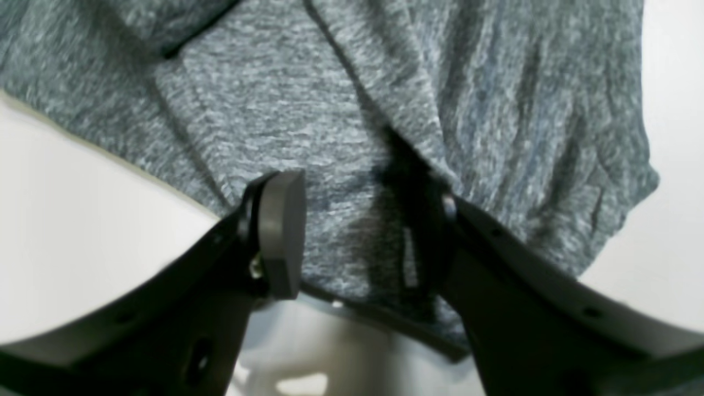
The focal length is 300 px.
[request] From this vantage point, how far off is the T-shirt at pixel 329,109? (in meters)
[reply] Somewhere near 0.115 m.
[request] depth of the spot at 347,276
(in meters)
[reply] I'd estimate 0.109 m.
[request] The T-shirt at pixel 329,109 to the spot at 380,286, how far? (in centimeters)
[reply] Best guess: 6.8 cm.
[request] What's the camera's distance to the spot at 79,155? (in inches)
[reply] I'd say 4.9 in.
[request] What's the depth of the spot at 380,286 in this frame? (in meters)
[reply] I'd estimate 0.108 m.
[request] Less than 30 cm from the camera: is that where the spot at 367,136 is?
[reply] yes
